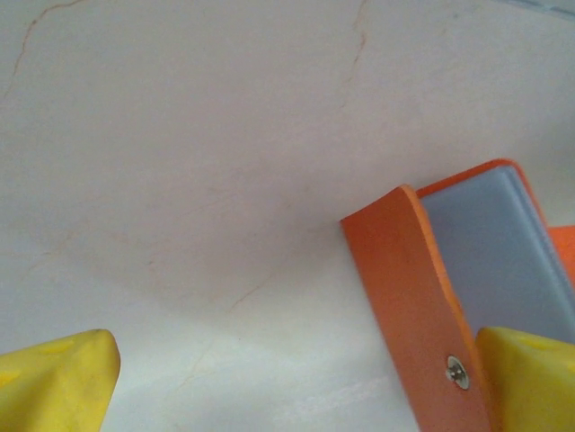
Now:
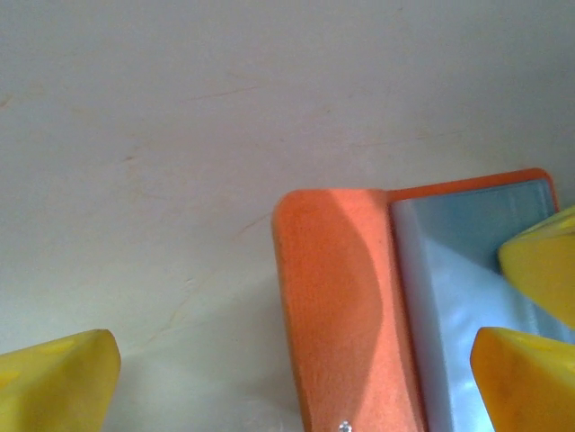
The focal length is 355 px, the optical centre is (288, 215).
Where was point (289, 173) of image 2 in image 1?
[263, 257]
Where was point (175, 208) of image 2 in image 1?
[185, 293]
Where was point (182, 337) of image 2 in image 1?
[202, 380]
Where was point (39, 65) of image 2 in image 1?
[85, 206]
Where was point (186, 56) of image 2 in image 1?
[177, 181]
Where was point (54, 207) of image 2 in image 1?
[109, 301]
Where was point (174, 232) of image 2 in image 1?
[187, 310]
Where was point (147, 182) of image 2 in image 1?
[164, 277]
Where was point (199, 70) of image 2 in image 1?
[187, 190]
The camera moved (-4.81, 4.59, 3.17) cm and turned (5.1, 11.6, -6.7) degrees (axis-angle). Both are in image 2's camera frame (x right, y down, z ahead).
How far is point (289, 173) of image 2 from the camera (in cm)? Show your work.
Match in image 1: (263, 257)
Lens distortion: small
Corrected for the turn = (263, 257) rotated by (-5.1, -11.6, 6.7) degrees = (181, 284)
Parallax in y = 284 − 173 = 111 px
Pixels from centre = 284 − 215 = 69 px
Depth = (focal length × move down − pixels from centre × move ahead) / parallax = (355 × 4.59 − 69 × 3.17) / 111 = (1629.45 − 218.73) / 111 = 1410.72 / 111 = 12.7 cm
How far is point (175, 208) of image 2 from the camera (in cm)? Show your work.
Match in image 1: (185, 293)
Lens distortion: small
Corrected for the turn = (185, 293) rotated by (-5.1, -11.6, 6.7) degrees = (86, 317)
Parallax in y = 317 − 208 = 109 px
Pixels from centre = 317 − 215 = 102 px
Depth = (focal length × move down − pixels from centre × move ahead) / parallax = (355 × 4.59 − 102 × 3.17) / 109 = (1629.45 − 323.34) / 109 = 1306.11 / 109 = 12.0 cm
